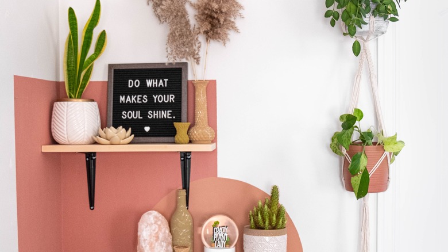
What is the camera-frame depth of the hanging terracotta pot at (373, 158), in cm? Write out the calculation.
Edges: (373, 143), (373, 193)
True size parallel to the image plane ~ 18.7 cm
Size in the image = 193 - 143 = 50 px
Focal length ~ 450 px
Distance from the camera = focal length * true size / size in the image = 450 * 18.7 / 50 = 168.3 cm
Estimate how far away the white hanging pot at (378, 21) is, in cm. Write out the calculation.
Edges: (374, 4), (356, 37)
True size parallel to the image plane ~ 13.7 cm
Size in the image = sqrt((374 - 356)**2 + (37 - 4)**2) = 38 px
Distance from the camera = focal length * true size / size in the image = 450 * 13.7 / 38 = 162.2 cm
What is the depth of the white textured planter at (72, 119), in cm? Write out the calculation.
Edges: (50, 121), (101, 121)
True size parallel to the image plane ~ 19.6 cm
Size in the image = 101 - 50 = 51 px
Distance from the camera = focal length * true size / size in the image = 450 * 19.6 / 51 = 172.9 cm
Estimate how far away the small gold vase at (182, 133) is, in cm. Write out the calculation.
Edges: (181, 122), (181, 144)
True size parallel to the image plane ~ 8.5 cm
Size in the image = 144 - 122 = 22 px
Distance from the camera = focal length * true size / size in the image = 450 * 8.5 / 22 = 173.9 cm
